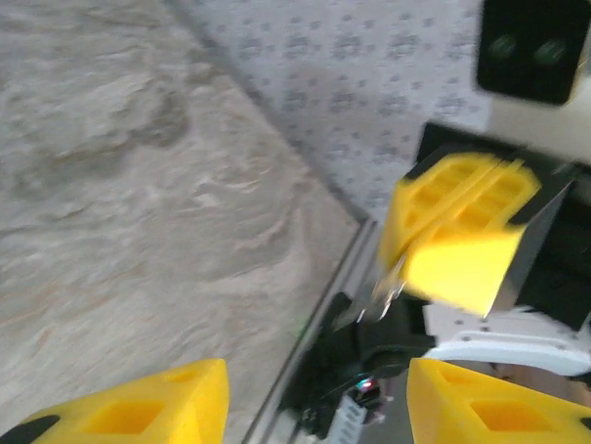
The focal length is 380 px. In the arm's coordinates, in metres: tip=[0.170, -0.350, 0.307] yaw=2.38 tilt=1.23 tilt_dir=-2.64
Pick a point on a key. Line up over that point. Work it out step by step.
Key: at (382, 291)
Going straight down, the gripper lands: below the image
Error right in the image ≈ 0.038 m
Error up in the image ≈ 0.042 m
Image right, in the arm's axes = (cos(yaw), sin(yaw)) = (cos(2.38), sin(2.38)) = (-0.724, 0.690)
Image up, in the arm's axes = (-sin(yaw), cos(yaw)) = (-0.690, -0.724)
Move = error right × image right + error up × image up = 0.038 × (-0.724, 0.690) + 0.042 × (-0.690, -0.724) = (-0.056, -0.004) m
Target = tip + move = (0.170, -0.350) + (-0.056, -0.004) = (0.114, -0.354) m
Distance to move = √((-0.056)² + (-0.004)²) = 0.056 m
Lined up to begin with (within 0.02 m)? 0.056 ≥ 0.02, so no
